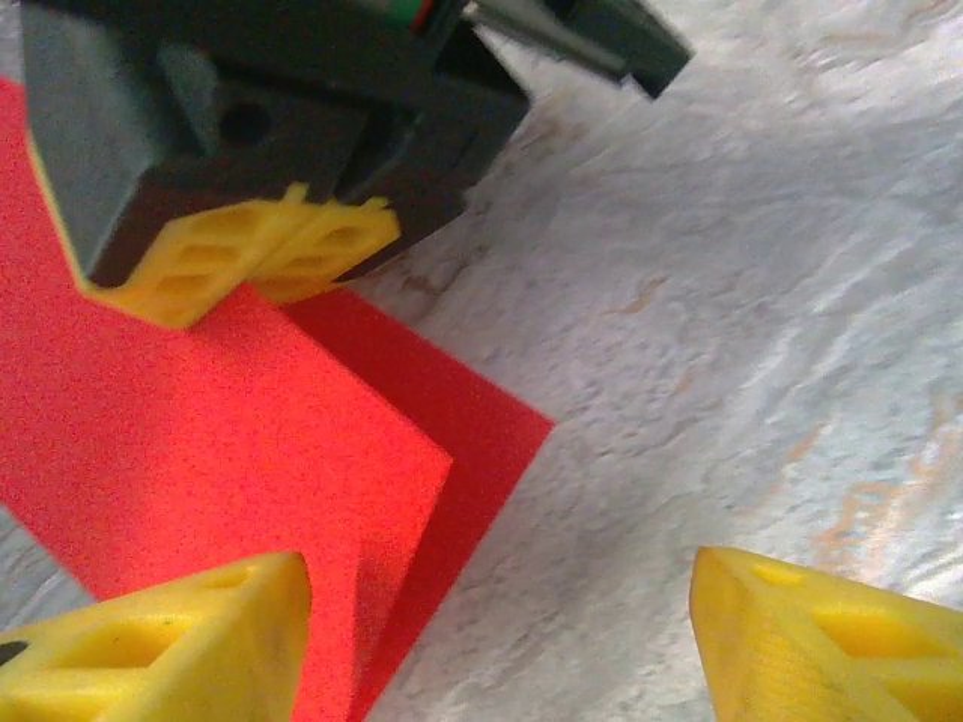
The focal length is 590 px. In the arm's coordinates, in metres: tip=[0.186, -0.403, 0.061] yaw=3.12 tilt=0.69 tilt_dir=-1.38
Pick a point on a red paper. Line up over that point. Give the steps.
Red paper: pixel (166, 455)
Spot straight below the gripper: (528, 557)
Error right in the picture ~ -0.076 m
Error up in the picture ~ 0.022 m
Picture right, in the arm's axes = (cos(yaw), sin(yaw)) = (cos(3.12), sin(3.12)) = (-1.000, 0.022)
Picture up, in the arm's axes = (-sin(yaw), cos(yaw)) = (-0.022, -1.000)
Move = error right * picture right + error up * picture up = -0.076 * (-1.000, 0.022) + 0.022 * (-0.022, -1.000) = (0.076, -0.024) m
Target = tip + move = (0.186, -0.403) + (0.076, -0.024) = (0.262, -0.427) m
Distance to move = sqrt(0.076**2 + (-0.024)**2) = 0.080 m
Lined up to begin with (within 0.02 m)? 0.080 >= 0.02, so no
